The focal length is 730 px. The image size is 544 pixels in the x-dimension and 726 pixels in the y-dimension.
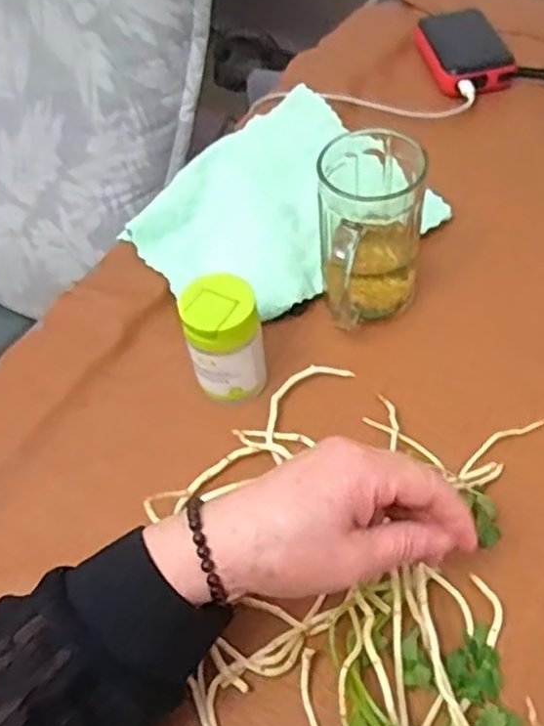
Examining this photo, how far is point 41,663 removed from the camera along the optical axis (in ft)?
1.01

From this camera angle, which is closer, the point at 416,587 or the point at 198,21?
the point at 416,587

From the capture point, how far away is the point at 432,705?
37.0 cm

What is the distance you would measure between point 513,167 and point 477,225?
0.07 metres

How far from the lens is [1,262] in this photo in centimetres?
107.9

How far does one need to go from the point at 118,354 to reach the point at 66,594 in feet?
0.80

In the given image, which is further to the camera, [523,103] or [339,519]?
[523,103]

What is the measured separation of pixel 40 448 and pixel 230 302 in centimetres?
16.5

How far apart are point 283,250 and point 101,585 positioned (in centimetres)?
32.4

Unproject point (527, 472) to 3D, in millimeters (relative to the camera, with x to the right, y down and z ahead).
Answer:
(159, 69, 455)

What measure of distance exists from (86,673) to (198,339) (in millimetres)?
213

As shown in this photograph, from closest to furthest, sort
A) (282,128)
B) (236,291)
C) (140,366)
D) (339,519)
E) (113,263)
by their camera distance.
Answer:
(339,519)
(236,291)
(140,366)
(113,263)
(282,128)

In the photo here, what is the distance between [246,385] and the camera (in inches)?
19.50

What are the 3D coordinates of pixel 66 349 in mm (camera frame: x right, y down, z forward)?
(-151, -10, 535)

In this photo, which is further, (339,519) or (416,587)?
(416,587)

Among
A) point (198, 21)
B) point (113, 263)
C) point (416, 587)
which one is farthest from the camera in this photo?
point (198, 21)

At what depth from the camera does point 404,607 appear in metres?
0.40

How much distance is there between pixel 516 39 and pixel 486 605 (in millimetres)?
581

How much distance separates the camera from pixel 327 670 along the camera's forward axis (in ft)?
1.27

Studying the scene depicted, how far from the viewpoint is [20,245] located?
106.5 cm

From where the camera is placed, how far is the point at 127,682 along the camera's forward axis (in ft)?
1.08

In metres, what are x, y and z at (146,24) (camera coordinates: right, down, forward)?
(-0.154, -0.412, 0.903)

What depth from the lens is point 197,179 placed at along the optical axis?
64.7 centimetres
